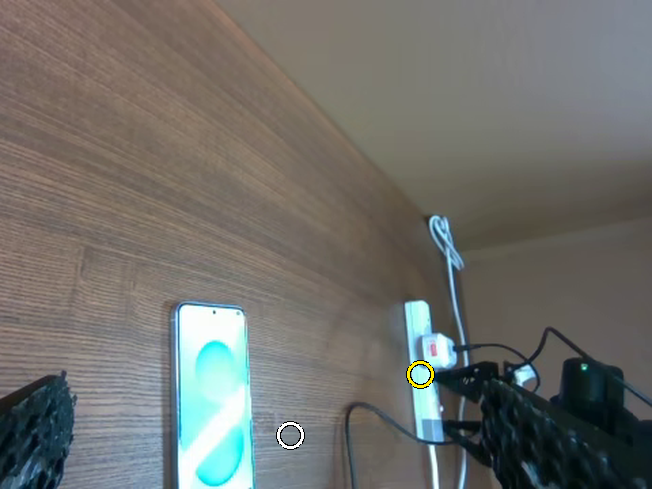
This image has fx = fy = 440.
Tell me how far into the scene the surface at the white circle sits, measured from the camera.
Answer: Measured from the camera, the surface at the white circle is 14.7 in away.
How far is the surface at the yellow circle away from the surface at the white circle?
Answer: From the surface at the yellow circle to the surface at the white circle it is 13.0 in.
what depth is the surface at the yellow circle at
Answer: Looking through the camera, the surface at the yellow circle is about 25.9 in away.
